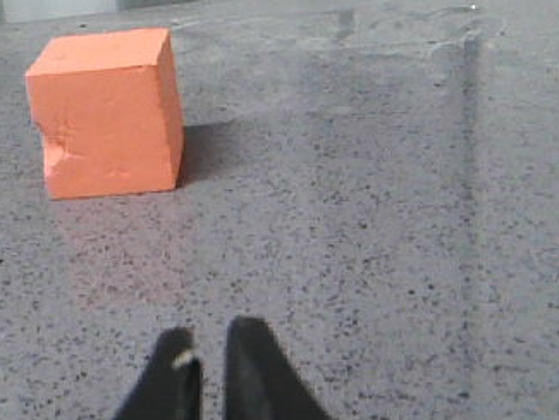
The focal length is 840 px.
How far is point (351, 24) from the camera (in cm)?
61.0
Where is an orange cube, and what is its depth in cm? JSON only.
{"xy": [104, 90], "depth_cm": 37.0}
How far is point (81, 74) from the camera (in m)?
0.37
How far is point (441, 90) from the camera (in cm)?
47.1
